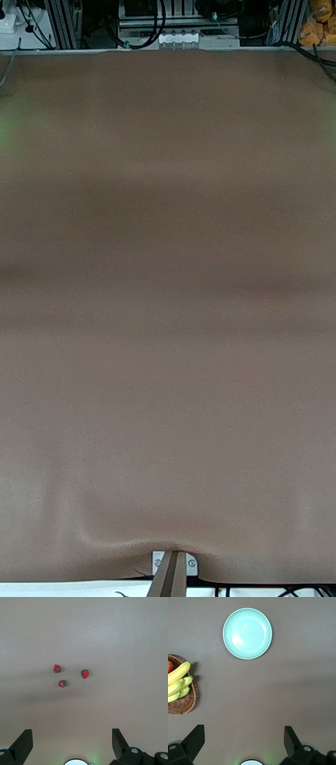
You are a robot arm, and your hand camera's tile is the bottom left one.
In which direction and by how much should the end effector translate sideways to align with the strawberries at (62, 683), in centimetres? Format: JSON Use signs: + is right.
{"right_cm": -6.9}
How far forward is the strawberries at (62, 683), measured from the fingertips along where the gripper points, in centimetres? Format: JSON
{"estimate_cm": 44.0}
